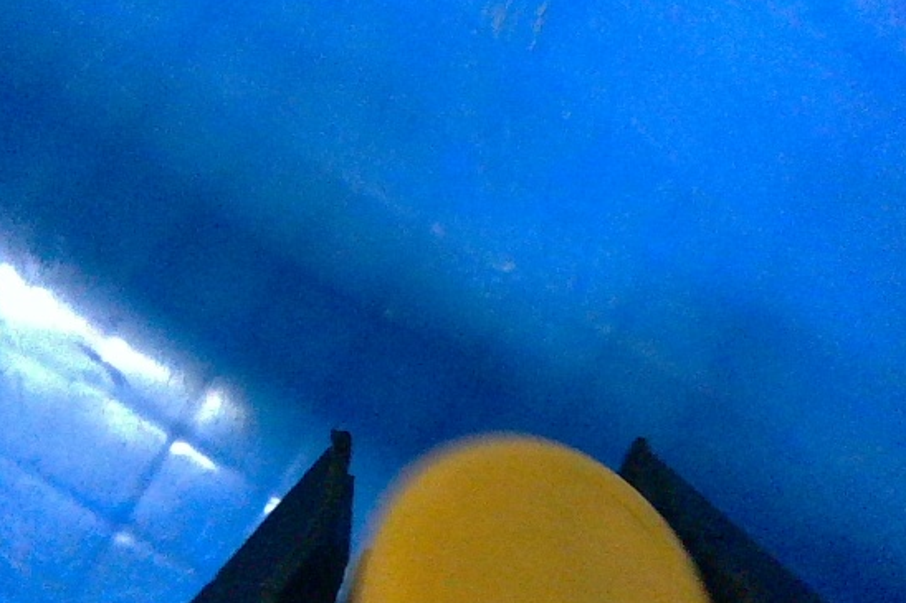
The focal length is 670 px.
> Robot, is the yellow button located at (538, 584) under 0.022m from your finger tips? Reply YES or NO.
NO
